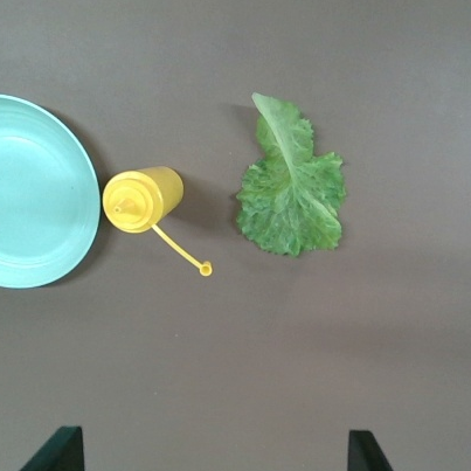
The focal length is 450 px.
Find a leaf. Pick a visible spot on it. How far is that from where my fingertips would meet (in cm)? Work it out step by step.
Where the fingertips would meet: pixel (219, 440), depth ≈ 16.4 cm
Leaf: pixel (291, 194), depth ≈ 46.7 cm
Forward = object depth - fingertip depth = 46.7 - 16.4 = 30.3 cm
Right of the fingertips ≈ 5.4 cm
Down from the fingertips ≈ -14.3 cm
Total distance = √(forward² + right² + down²) = √(30.3² + 5.4² + (-14.3)²) = 33.9 cm
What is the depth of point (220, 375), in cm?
54.9
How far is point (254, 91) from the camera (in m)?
0.458
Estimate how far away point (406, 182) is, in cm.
48.2
